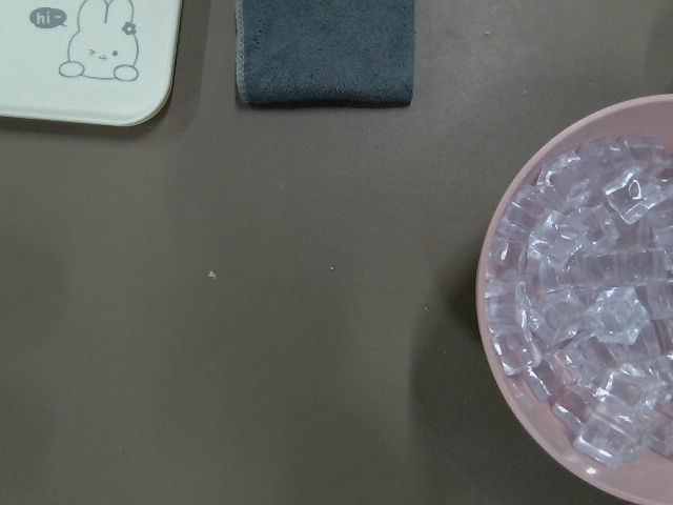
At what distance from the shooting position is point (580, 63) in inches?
13.28

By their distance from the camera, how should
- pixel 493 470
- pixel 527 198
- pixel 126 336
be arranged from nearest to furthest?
pixel 527 198, pixel 493 470, pixel 126 336

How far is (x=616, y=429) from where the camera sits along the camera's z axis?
265 mm

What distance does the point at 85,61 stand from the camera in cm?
35.6

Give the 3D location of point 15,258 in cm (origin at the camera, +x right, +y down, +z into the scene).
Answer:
(-23.4, 0.5, 35.2)

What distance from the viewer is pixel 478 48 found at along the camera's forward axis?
34.2cm

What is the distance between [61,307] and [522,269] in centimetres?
31.2

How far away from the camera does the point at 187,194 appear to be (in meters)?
0.347

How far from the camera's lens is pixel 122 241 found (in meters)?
0.348

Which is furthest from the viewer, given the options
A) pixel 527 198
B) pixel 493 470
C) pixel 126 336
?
pixel 126 336

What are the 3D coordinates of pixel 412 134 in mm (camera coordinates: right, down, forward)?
(52, -82, 341)

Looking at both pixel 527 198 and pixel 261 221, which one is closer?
pixel 527 198

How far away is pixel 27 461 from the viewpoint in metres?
0.342

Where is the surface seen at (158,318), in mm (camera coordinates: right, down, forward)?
(-127, 48, 343)

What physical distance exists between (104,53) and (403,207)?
0.246m

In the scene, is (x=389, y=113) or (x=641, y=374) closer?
(x=641, y=374)

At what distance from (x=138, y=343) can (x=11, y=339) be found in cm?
9.4

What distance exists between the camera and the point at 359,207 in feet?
1.115

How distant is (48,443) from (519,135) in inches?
15.52

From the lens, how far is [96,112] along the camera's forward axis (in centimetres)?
35.2

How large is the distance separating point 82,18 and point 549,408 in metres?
0.415

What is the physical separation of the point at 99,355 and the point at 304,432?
15.5 centimetres

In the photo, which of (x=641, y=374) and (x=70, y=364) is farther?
(x=70, y=364)
